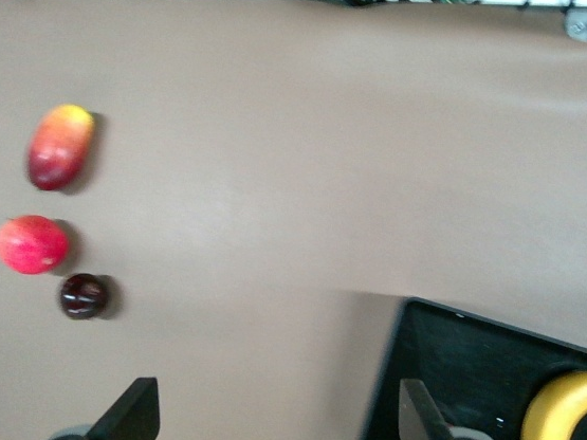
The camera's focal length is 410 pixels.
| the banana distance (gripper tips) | 0.411 m. |
